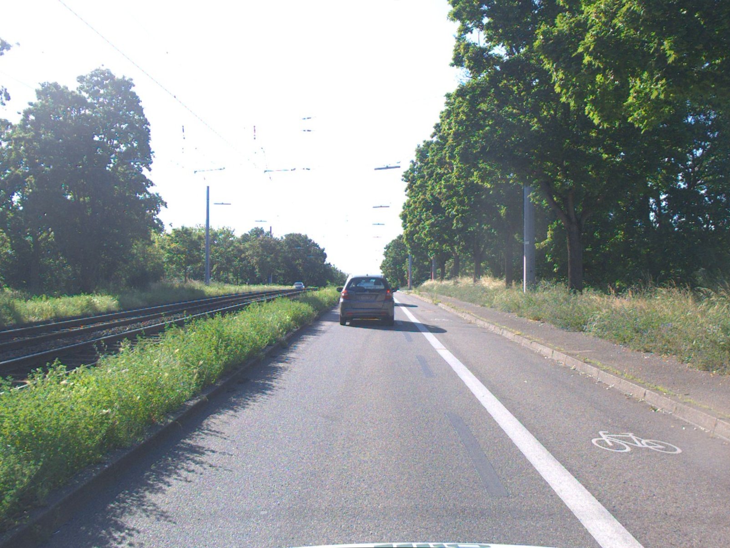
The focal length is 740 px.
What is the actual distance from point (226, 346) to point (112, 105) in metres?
39.5

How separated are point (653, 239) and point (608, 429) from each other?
24.3 m

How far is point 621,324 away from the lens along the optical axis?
15.0 metres

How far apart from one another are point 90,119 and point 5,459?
142 feet

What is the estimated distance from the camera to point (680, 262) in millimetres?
29368

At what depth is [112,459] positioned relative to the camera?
5.66 meters

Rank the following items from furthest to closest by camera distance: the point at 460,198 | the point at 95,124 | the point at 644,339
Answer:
the point at 95,124 > the point at 460,198 > the point at 644,339

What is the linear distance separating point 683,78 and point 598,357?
4734mm

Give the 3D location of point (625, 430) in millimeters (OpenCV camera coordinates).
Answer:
(2693, 1541, 7532)

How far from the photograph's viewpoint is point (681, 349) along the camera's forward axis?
40.8ft

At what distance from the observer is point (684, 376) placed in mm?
10234

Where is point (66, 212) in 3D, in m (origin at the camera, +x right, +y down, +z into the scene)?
(-16.87, -3.31, 42.32)

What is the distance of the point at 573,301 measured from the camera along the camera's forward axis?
66.3 feet

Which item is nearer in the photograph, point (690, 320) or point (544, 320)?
point (690, 320)

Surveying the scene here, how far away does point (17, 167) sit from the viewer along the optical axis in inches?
1850

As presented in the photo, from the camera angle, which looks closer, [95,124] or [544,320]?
[544,320]

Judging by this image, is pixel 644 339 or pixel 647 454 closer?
pixel 647 454

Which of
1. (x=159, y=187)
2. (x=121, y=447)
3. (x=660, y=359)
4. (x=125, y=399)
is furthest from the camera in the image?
(x=159, y=187)

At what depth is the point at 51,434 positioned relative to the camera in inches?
194

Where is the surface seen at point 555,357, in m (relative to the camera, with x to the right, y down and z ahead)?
(3.76, 1.56, 14.39)

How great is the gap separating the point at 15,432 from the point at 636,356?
1060cm

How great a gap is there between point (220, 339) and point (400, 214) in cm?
6191

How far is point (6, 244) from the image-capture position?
168ft
